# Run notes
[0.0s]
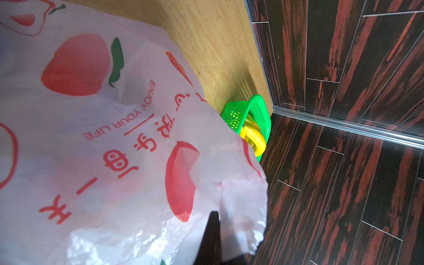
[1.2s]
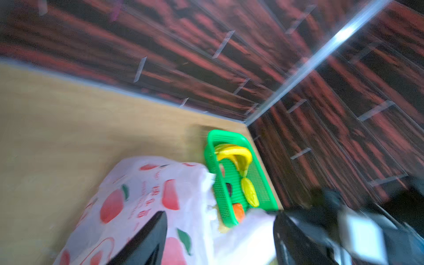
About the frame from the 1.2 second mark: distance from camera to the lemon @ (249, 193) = 64.0 centimeters
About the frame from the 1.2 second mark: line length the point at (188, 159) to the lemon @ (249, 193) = 29.5 centimeters
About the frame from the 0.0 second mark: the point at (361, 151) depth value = 65.9 centimeters
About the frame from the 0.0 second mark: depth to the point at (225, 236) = 7.3 centimeters
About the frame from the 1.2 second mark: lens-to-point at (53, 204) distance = 31.0 centimeters
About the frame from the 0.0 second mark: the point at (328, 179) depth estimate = 67.2 centimeters
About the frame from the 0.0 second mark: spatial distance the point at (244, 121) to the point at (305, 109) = 54.7 centimeters
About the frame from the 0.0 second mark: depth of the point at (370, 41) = 36.8 centimeters
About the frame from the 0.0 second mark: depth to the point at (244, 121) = 38.7 centimeters
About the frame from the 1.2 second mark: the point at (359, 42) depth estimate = 66.7 centimeters
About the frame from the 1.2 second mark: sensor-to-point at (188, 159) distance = 58.4 centimeters
